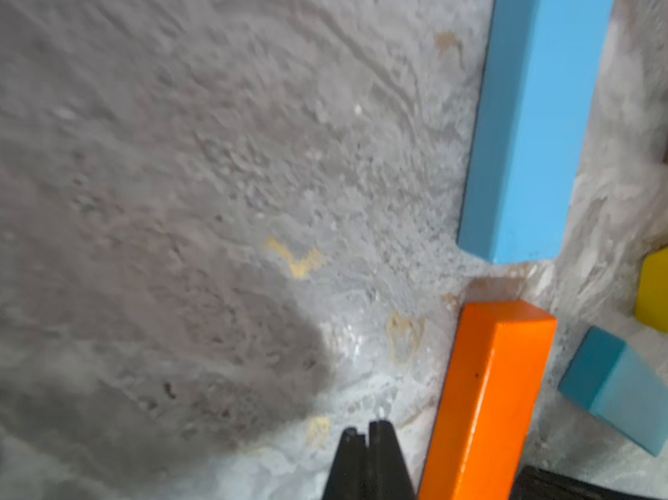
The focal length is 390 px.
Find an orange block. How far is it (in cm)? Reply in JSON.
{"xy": [504, 338], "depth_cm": 11.1}
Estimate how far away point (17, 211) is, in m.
0.07
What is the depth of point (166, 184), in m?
0.07
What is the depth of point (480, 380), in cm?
11.2
